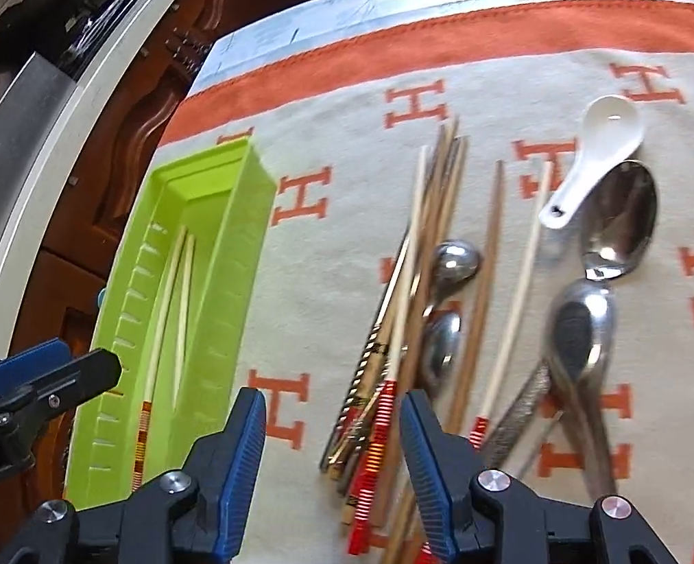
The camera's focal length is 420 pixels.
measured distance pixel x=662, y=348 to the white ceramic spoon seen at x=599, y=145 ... 12 cm
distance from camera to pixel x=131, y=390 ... 30 cm
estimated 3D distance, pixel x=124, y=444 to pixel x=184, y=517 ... 27 cm
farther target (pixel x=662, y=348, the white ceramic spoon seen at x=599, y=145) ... The white ceramic spoon seen at x=599, y=145
